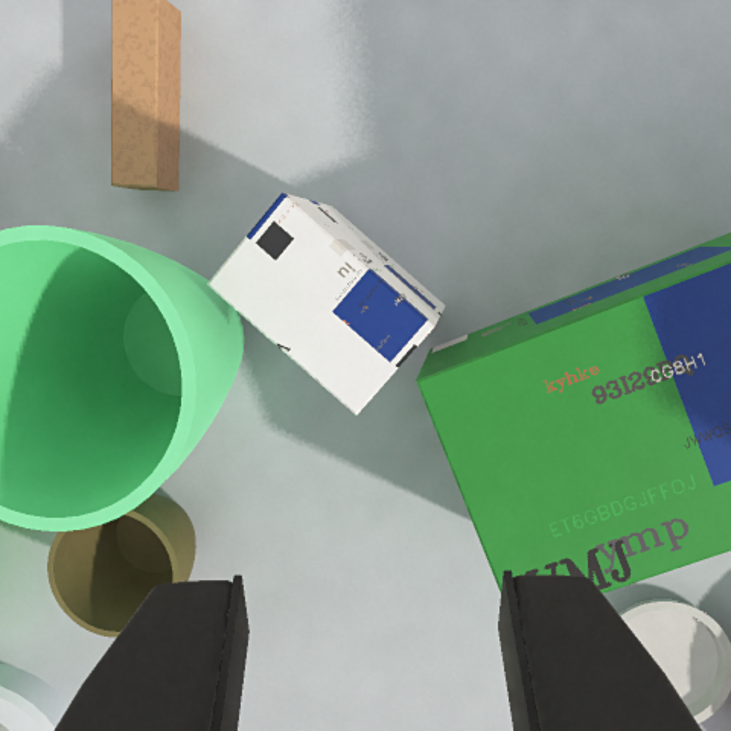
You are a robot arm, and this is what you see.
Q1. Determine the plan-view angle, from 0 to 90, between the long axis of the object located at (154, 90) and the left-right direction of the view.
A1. About 88 deg

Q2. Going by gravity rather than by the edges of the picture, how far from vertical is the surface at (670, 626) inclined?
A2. About 90 deg

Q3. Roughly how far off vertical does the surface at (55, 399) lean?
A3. About 9 deg

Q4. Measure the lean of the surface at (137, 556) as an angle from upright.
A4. About 89 deg

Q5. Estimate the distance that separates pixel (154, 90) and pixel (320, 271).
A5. About 12 cm

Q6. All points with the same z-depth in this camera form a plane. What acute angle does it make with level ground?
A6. About 10 deg

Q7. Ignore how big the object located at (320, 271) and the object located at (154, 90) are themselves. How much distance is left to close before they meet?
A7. About 5 cm

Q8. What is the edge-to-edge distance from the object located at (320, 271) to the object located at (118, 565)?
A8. About 9 cm

